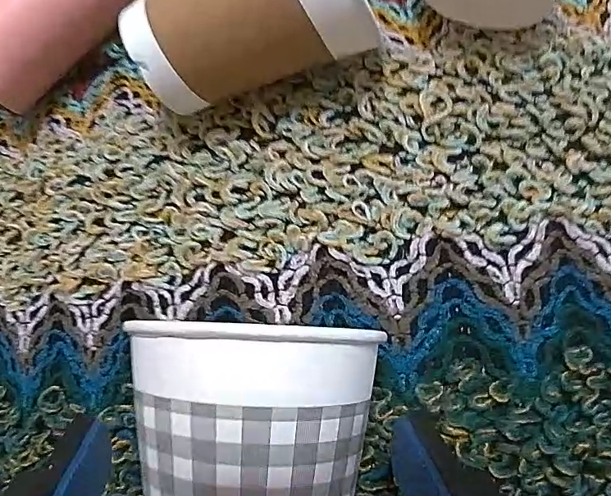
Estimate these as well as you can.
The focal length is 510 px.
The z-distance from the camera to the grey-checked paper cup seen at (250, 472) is 10.3 centimetres.
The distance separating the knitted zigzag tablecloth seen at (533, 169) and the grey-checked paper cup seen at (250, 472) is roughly 13.7 centimetres.
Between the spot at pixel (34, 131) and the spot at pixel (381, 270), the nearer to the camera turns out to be the spot at pixel (381, 270).
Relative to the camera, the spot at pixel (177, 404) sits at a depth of 10.6 centimetres.
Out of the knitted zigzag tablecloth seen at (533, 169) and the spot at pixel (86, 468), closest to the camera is the spot at pixel (86, 468).
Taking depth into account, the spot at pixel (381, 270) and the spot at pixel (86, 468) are 11.4 centimetres apart.
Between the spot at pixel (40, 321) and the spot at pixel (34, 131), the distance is 10.3 centimetres.
